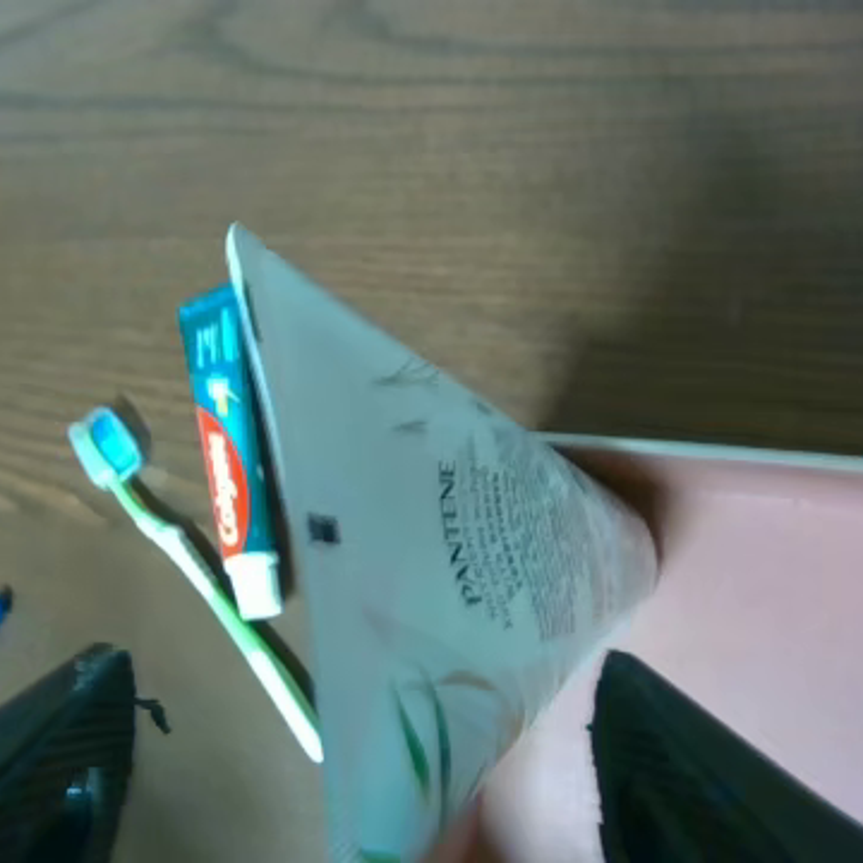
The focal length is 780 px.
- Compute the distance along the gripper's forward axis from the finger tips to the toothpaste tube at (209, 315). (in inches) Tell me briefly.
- 10.5 inches ahead.
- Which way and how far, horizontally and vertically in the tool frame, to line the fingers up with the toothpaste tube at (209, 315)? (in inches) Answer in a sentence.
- The gripper should go 2.6 inches left and 1.1 inches down.
